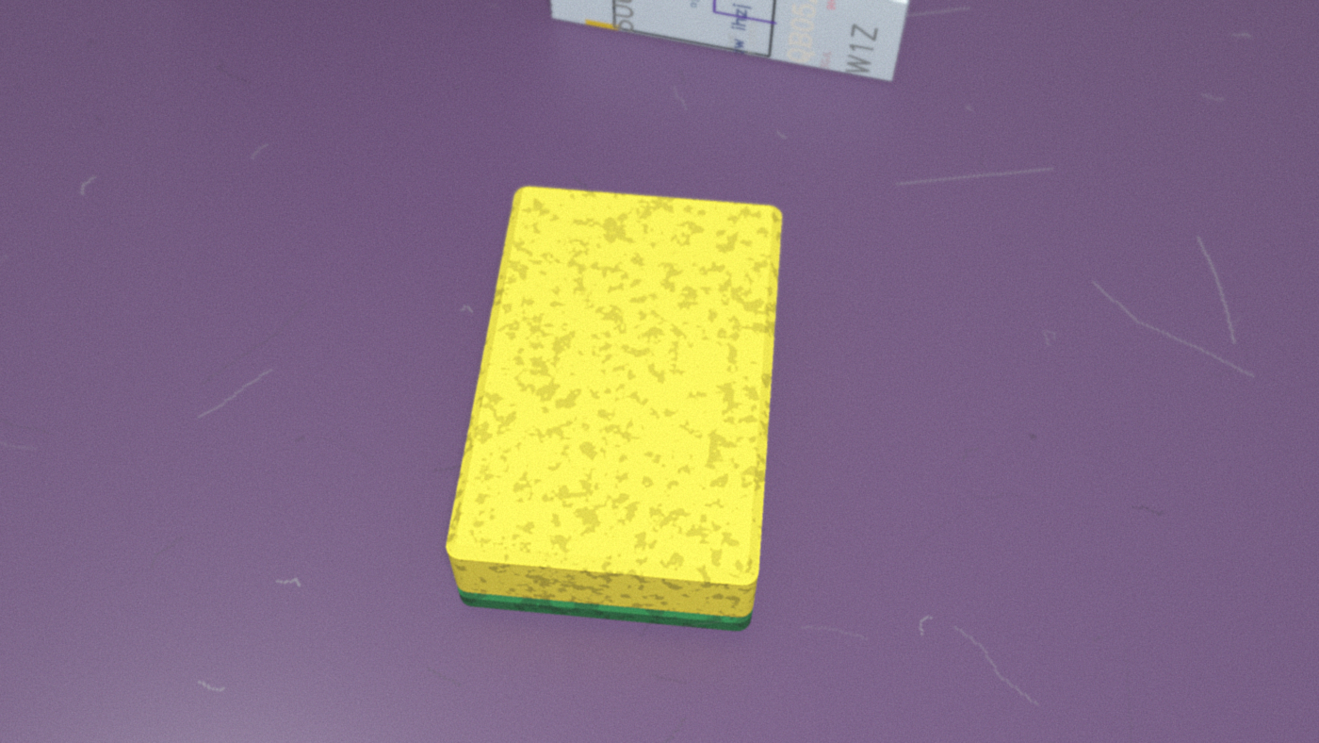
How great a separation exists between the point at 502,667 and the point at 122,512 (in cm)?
8.5

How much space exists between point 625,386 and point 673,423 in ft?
0.04

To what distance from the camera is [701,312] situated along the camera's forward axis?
0.29 meters

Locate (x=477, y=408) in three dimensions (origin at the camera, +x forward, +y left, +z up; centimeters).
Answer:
(27.7, 3.5, -0.7)

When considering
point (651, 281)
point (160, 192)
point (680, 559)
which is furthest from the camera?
point (160, 192)

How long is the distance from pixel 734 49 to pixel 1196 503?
0.16m

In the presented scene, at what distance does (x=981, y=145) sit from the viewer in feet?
1.13

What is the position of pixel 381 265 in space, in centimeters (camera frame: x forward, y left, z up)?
(32.5, 6.3, 2.4)

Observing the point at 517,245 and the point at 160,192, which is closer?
the point at 517,245

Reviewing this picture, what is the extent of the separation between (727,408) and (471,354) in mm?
66

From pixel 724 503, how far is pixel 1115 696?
0.08 m

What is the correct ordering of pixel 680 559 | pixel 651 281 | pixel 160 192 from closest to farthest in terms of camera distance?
pixel 680 559, pixel 651 281, pixel 160 192

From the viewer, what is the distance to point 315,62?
1.178 feet

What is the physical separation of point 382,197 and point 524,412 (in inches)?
3.41

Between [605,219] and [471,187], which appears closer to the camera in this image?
[605,219]

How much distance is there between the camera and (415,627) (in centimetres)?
27.8

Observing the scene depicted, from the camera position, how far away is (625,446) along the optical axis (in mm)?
272

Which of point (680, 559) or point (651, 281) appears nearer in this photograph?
point (680, 559)

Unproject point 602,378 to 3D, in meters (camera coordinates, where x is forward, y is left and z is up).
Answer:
(0.280, 0.011, -0.001)

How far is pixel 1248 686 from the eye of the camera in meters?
0.27

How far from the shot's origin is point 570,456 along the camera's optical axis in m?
0.27

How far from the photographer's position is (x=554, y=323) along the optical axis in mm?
287

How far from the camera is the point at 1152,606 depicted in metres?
0.28
